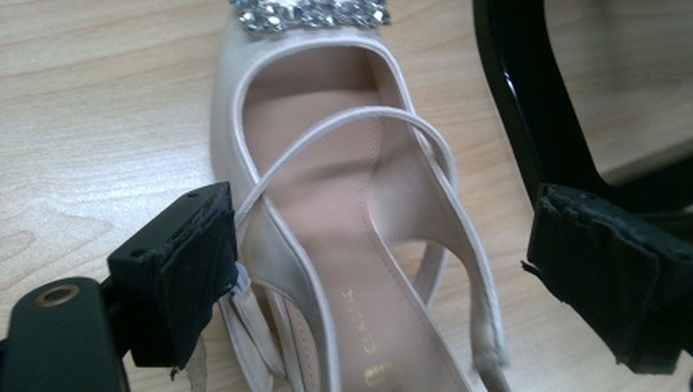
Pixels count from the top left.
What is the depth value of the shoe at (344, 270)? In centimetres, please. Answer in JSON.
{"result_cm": 15}
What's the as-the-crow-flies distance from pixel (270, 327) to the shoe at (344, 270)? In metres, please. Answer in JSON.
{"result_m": 0.04}
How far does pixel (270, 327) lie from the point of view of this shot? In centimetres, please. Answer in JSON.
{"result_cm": 14}
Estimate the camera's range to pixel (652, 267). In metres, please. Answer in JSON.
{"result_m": 0.06}
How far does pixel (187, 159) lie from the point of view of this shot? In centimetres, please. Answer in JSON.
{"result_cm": 15}
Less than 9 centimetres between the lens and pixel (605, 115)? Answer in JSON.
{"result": false}
